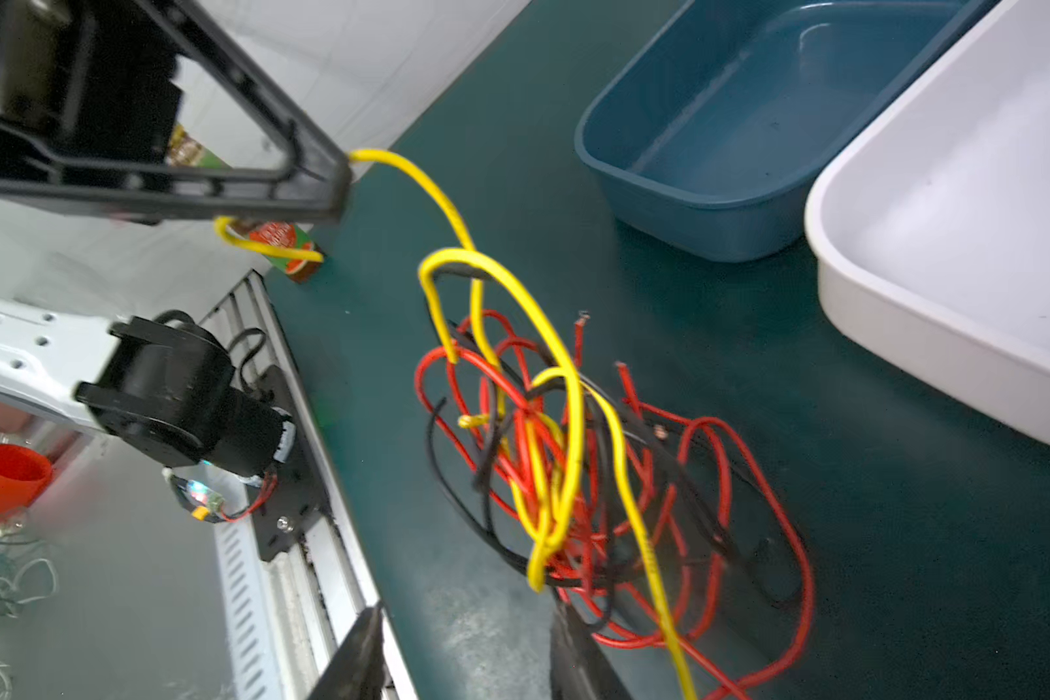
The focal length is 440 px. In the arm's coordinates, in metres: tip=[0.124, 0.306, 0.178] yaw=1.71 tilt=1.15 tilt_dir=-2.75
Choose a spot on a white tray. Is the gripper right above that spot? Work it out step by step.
White tray: at (938, 208)
Where the gripper would land: (626, 673)
Error right in the picture ≈ 0.206 m
Error up in the picture ≈ 0.190 m
Picture right, in the arm's axes = (cos(yaw), sin(yaw)) = (cos(1.71), sin(1.71)) = (-0.139, 0.990)
Picture up, in the arm's axes = (-sin(yaw), cos(yaw)) = (-0.990, -0.139)
Move = error right · picture right + error up · picture up = 0.206 · (-0.139, 0.990) + 0.190 · (-0.990, -0.139) = (-0.217, 0.178) m
New position = tip + move = (0.124, 0.306) + (-0.217, 0.178) = (-0.093, 0.484) m
Distance to move = √((-0.217)² + 0.178²) = 0.281 m
Lined up (within 0.02 m)? 0.281 ≥ 0.02, so no
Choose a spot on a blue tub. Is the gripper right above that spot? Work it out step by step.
Blue tub: at (707, 137)
Where the gripper would land: (626, 673)
Error right in the picture ≈ 0.130 m
Error up in the picture ≈ 0.317 m
Picture right, in the arm's axes = (cos(yaw), sin(yaw)) = (cos(1.71), sin(1.71)) = (-0.139, 0.990)
Picture up, in the arm's axes = (-sin(yaw), cos(yaw)) = (-0.990, -0.139)
Move = error right · picture right + error up · picture up = 0.130 · (-0.139, 0.990) + 0.317 · (-0.990, -0.139) = (-0.332, 0.085) m
New position = tip + move = (0.124, 0.306) + (-0.332, 0.085) = (-0.208, 0.391) m
Distance to move = √((-0.332)² + 0.085²) = 0.343 m
Lined up (within 0.02 m)? 0.343 ≥ 0.02, so no
